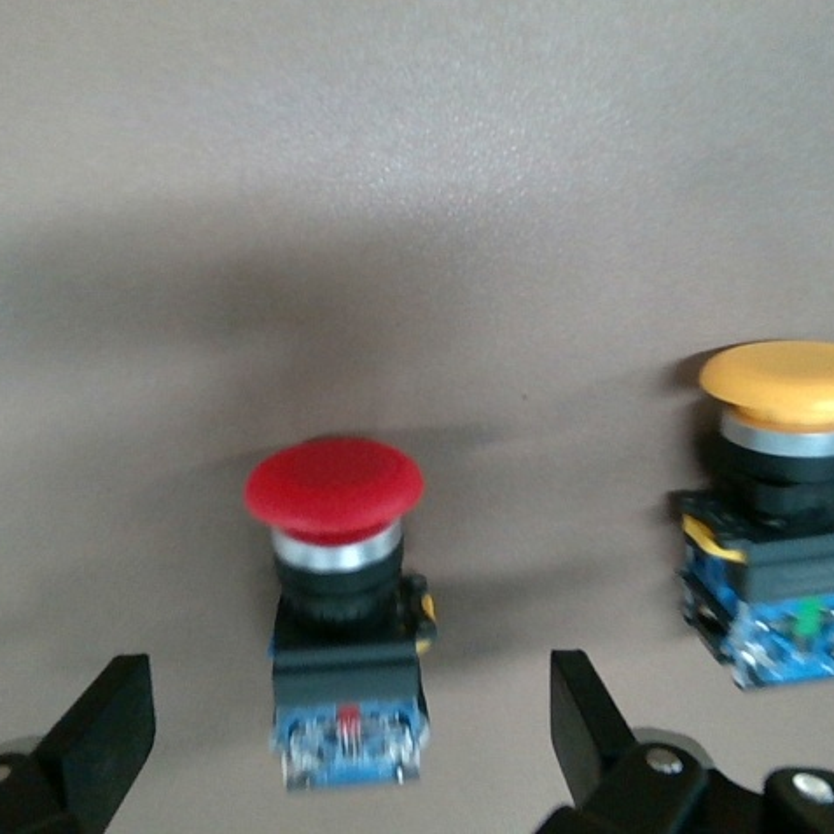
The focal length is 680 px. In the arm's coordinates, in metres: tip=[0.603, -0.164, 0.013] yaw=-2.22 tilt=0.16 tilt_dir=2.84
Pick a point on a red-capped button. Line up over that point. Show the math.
Red-capped button: pixel (336, 607)
Spot straight below the gripper: (351, 663)
Gap right in the picture: about -0.003 m
Gap up in the picture: about 0.022 m
Picture right, in the arm's axes = (cos(yaw), sin(yaw)) = (cos(-2.22), sin(-2.22)) = (-0.605, -0.797)
Picture up, in the arm's axes = (-sin(yaw), cos(yaw)) = (0.797, -0.605)
Move = gap right * picture right + gap up * picture up = -0.003 * (-0.605, -0.797) + 0.022 * (0.797, -0.605) = (0.019, -0.011) m
Goal = tip + move = (0.603, -0.164) + (0.019, -0.011) = (0.622, -0.175) m
Distance to move = sqrt(0.019^2 + (-0.011)^2) = 0.022 m
Lined up before the move (within 0.02 m)? 0.022 >= 0.02, so no
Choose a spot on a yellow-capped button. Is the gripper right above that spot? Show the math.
Yellow-capped button: pixel (784, 520)
Spot straight below the gripper: (351, 663)
Gap right in the picture: about 0.097 m
Gap up in the picture: about 0.038 m
Picture right, in the arm's axes = (cos(yaw), sin(yaw)) = (cos(-2.22), sin(-2.22)) = (-0.605, -0.797)
Picture up, in the arm's axes = (-sin(yaw), cos(yaw)) = (0.797, -0.605)
Move = gap right * picture right + gap up * picture up = 0.097 * (-0.605, -0.797) + 0.038 * (0.797, -0.605) = (-0.028, -0.100) m
Goal = tip + move = (0.603, -0.164) + (-0.028, -0.100) = (0.575, -0.264) m
Distance to move = sqrt((-0.028)^2 + (-0.100)^2) = 0.104 m
Lined up (within 0.02 m)? 0.104 >= 0.02, so no
